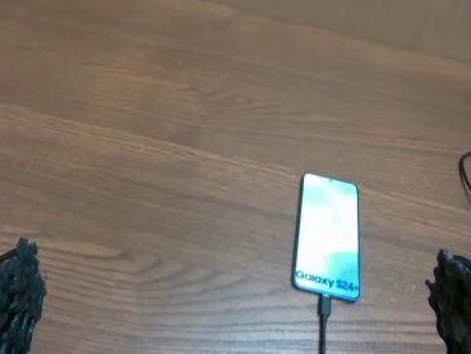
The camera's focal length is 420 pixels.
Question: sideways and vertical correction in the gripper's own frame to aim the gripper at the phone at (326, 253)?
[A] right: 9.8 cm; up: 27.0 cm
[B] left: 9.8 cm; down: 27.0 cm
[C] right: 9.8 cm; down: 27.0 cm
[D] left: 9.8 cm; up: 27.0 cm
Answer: [C]

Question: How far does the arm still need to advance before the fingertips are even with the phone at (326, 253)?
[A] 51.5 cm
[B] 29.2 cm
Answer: [B]

